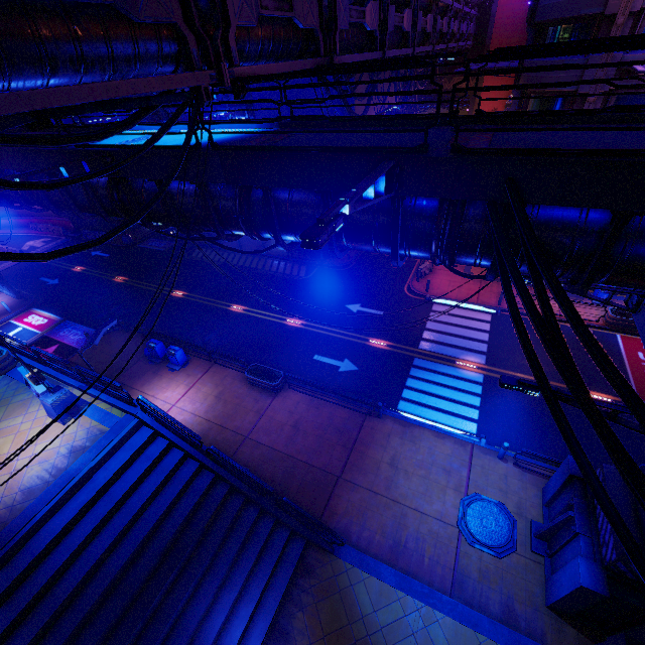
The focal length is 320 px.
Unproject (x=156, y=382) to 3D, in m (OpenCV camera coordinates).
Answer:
(-9.95, 3.60, 19.36)

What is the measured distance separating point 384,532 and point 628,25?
2557 centimetres

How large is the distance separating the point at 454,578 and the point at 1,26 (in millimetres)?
16491

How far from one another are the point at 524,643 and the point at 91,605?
1273 cm

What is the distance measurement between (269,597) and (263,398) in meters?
8.66

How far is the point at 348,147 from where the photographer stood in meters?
6.12

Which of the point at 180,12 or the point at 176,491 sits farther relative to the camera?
the point at 176,491

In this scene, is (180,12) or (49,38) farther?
(180,12)

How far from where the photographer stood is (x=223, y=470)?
39.2 feet

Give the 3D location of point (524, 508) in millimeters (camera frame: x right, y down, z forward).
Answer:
(7886, 7257, 12586)

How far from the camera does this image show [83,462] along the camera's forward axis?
10891 mm

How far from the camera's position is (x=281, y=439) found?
15.7 meters

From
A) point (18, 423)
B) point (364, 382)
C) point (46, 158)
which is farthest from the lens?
point (364, 382)

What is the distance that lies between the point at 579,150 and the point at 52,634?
16040 mm

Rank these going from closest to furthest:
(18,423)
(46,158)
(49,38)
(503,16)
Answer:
(49,38), (46,158), (18,423), (503,16)

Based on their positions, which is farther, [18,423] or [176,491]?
[18,423]

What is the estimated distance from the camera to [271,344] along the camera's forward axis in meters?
21.4

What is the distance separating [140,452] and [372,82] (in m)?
13.1

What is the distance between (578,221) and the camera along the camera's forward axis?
17.9ft

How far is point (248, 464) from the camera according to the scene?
49.0 ft

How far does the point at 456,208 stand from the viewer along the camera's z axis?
6207mm

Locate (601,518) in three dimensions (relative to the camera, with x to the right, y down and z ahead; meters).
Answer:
(8.20, 5.77, 9.49)

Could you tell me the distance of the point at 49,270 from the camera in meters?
32.8
